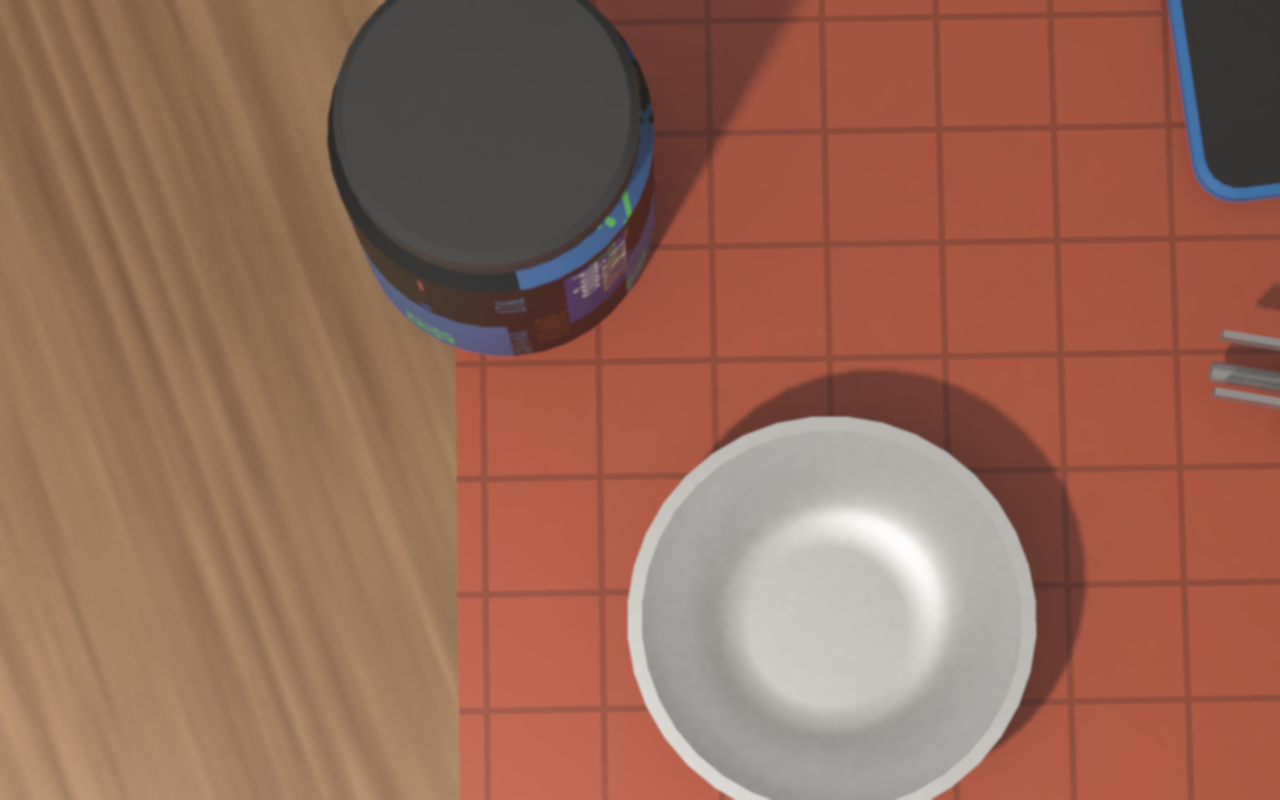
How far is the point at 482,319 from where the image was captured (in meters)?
0.837

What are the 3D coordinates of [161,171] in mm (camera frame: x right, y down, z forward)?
(-107, -51, 901)

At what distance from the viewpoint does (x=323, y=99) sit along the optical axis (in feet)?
2.964

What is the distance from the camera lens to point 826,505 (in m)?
0.884

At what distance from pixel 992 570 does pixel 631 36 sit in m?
0.146

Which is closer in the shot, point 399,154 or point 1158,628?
point 399,154

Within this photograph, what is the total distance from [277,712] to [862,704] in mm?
128

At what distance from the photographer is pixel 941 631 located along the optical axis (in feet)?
2.892

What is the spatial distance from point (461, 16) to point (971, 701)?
7.63 inches

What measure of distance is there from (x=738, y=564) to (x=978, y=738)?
0.219 feet

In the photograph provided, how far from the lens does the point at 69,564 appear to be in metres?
0.890

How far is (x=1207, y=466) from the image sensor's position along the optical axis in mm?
891

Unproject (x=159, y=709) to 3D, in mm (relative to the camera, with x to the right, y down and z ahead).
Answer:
(-105, 68, 886)

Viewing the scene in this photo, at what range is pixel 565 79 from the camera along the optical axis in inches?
30.98

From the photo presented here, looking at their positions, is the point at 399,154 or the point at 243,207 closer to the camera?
the point at 399,154

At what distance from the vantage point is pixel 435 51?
0.788 m

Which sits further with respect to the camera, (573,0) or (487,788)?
(487,788)
